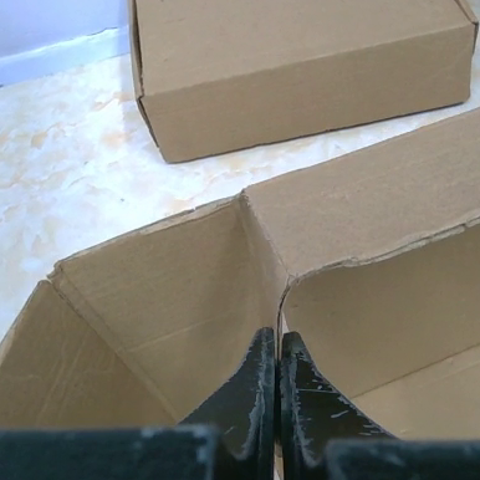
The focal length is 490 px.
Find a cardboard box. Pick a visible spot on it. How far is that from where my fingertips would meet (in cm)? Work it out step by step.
Where the fingertips would meet: at (285, 344), depth ≈ 14.9 cm
Cardboard box: at (244, 64), depth ≈ 36.2 cm
Ahead = object depth − fingertip depth = 36.2 − 14.9 = 21.3 cm
Right of the fingertips ≈ -2.9 cm
Down from the fingertips ≈ -18.2 cm
Distance = √(ahead² + right² + down²) = √(21.3² + (-2.9)² + (-18.2)²) = 28.2 cm
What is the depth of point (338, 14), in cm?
38.0
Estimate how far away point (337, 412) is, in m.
0.087
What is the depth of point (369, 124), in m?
0.403
